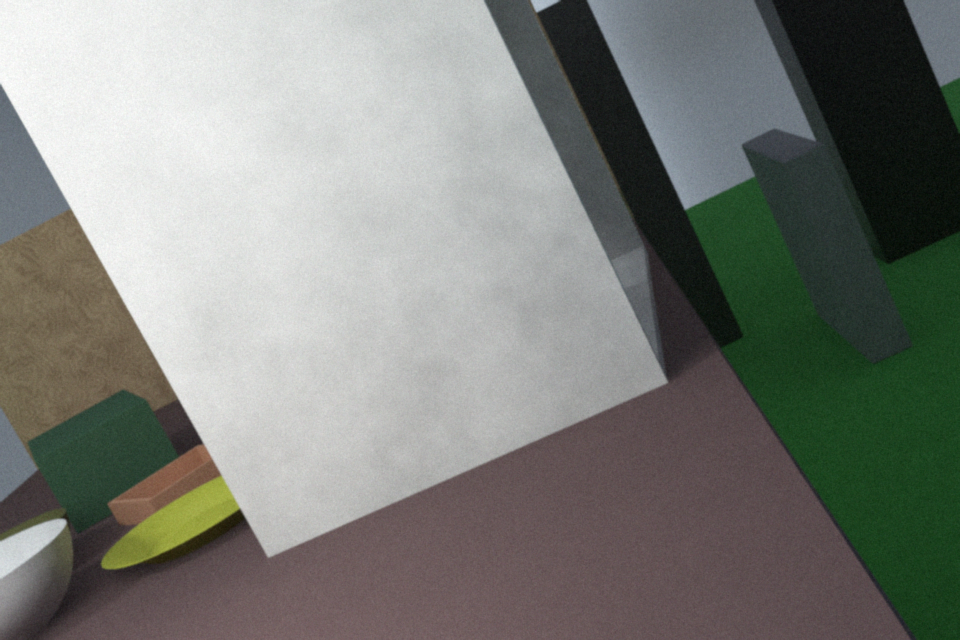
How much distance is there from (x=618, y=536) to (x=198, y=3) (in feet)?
1.424

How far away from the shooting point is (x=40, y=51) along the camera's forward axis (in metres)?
0.814

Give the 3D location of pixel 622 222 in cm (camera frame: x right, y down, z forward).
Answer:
(14.2, -9.7, 124.2)

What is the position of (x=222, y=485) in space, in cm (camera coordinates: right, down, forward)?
(-23.2, 14.9, 112.1)

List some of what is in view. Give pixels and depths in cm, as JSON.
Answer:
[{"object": "plate", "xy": [178, 527], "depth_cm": 109.1}]

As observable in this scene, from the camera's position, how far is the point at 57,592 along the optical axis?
0.986 metres

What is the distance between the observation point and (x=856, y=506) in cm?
218.5

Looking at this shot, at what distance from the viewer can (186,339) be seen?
2.799 ft

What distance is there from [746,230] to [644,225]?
1.401 meters

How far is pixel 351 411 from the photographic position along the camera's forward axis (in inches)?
33.62

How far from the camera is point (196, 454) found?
1295mm

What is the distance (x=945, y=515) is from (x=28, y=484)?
1431mm

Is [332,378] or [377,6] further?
[332,378]

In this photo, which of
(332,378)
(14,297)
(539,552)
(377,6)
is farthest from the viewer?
(14,297)

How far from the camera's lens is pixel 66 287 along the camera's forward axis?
1.896 m

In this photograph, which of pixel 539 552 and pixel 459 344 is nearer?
pixel 539 552

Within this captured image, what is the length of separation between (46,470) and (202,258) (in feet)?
1.828

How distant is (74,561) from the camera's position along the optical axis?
1.184 m
